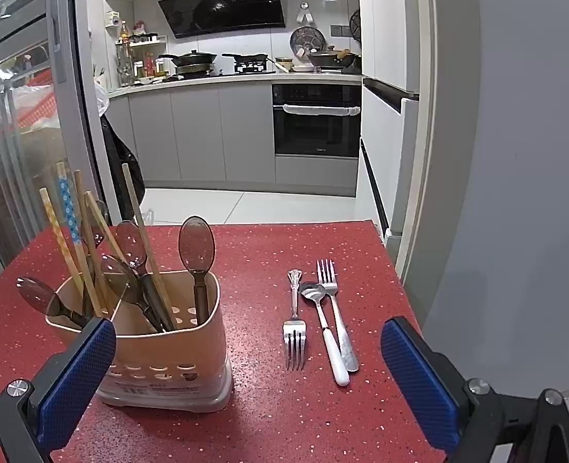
Prompt: From where this photo was taken, how far away is the point at (x=117, y=332)?
Response: 23.0 cm

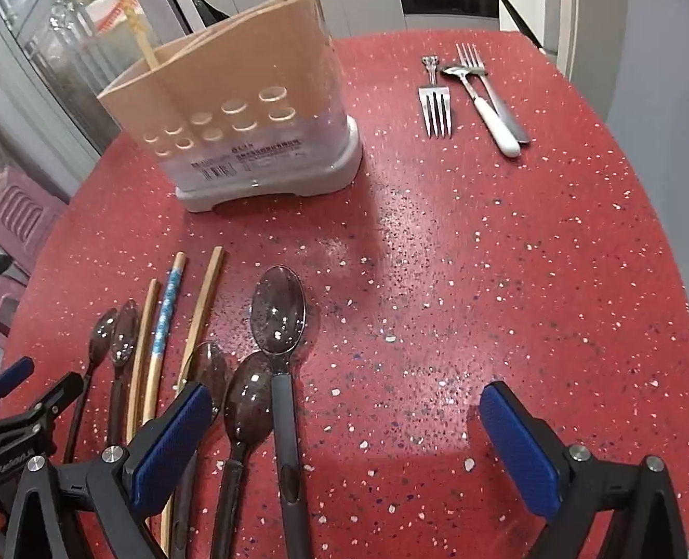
Prompt: From where this photo was taken, how far away is the point at (x=209, y=236)?
Response: 23.1 cm

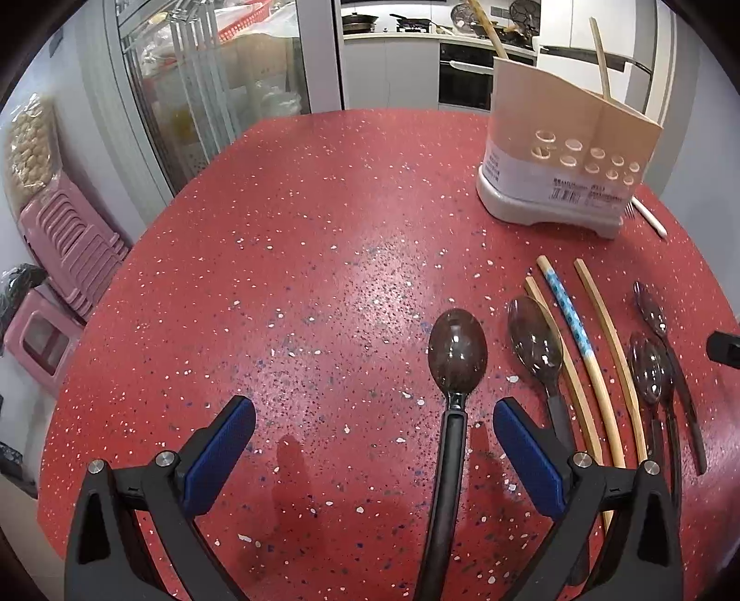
Prompt: From where this photo was taken, how far away is the point at (x=288, y=296)?
Response: 17.9 cm

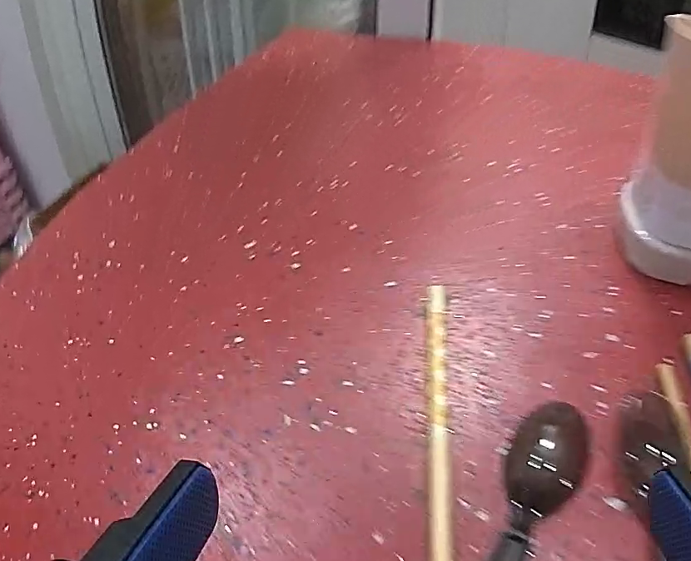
Prompt: From where this photo was taken, how far away is the point at (x=302, y=451)?
Response: 20.1 cm

